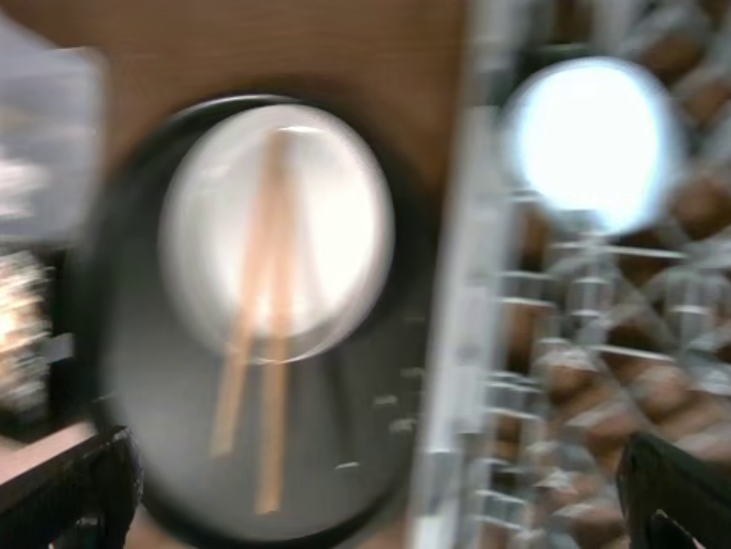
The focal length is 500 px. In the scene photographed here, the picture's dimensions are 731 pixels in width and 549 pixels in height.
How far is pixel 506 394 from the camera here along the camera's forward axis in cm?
29.5

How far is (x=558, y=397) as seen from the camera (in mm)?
293

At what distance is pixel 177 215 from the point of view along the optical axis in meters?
0.398

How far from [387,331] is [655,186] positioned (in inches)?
7.35

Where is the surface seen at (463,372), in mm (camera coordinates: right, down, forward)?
(47, 47, 235)

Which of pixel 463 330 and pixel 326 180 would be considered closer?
pixel 463 330

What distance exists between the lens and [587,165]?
19.8cm

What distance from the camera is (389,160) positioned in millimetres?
336

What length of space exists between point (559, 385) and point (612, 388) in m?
0.029

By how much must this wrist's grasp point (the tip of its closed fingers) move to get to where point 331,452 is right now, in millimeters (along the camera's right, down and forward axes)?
(-26, 94, 264)

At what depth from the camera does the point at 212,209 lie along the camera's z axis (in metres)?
0.406

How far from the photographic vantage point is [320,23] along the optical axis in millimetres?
376

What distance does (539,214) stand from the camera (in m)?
0.297

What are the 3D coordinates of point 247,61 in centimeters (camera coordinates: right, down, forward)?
(-9.6, -17.3, 40.3)

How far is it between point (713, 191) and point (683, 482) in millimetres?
246

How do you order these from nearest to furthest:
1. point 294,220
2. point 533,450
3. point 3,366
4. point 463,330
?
point 463,330, point 533,450, point 294,220, point 3,366

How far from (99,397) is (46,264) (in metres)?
0.150

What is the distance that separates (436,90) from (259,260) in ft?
0.592

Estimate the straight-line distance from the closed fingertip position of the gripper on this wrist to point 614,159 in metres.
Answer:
0.159

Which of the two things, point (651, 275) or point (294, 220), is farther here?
point (294, 220)

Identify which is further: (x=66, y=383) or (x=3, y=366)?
(x=3, y=366)

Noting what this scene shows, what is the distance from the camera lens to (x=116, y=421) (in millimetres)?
450

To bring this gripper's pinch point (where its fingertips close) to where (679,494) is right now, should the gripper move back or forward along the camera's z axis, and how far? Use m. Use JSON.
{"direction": "back", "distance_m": 0.019}

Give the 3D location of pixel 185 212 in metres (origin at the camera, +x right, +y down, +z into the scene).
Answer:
(-0.145, -0.050, 0.400)

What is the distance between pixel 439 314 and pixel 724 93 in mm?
203

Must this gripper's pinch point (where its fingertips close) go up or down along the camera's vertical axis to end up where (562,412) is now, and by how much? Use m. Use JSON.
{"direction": "down", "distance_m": 0.047}

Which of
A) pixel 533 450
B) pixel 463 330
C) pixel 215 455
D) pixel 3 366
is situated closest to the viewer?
pixel 463 330
